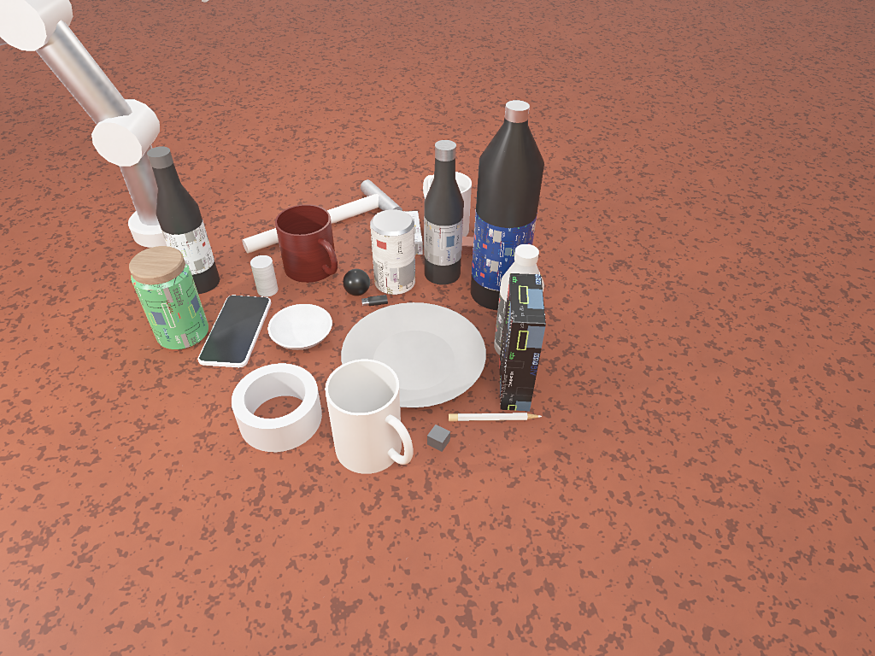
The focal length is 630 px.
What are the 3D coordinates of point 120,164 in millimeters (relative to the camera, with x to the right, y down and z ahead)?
(-491, -254, 971)

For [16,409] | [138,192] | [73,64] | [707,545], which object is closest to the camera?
[707,545]

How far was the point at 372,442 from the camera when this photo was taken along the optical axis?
0.720 meters

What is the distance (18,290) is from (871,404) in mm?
1272

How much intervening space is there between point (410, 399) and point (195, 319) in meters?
0.330

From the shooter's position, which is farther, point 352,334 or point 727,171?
point 727,171

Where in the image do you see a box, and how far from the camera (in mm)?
(521,341), 742 mm

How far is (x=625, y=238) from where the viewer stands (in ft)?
3.662

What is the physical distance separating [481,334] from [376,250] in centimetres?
20.3

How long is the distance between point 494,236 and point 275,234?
1.333 ft

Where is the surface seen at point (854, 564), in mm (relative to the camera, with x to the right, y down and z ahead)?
(457, 259, 688)

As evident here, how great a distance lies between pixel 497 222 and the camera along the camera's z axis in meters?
0.865

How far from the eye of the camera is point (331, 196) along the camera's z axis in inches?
47.26

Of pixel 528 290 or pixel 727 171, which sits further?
pixel 727 171

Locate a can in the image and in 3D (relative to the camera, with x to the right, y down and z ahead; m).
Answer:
(393, 251), at (-0.066, -0.114, 0.933)

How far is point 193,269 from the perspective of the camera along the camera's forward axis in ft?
3.149

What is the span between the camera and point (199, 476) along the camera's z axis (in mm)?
756

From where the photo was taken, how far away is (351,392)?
2.528ft

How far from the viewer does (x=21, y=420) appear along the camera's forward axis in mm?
811
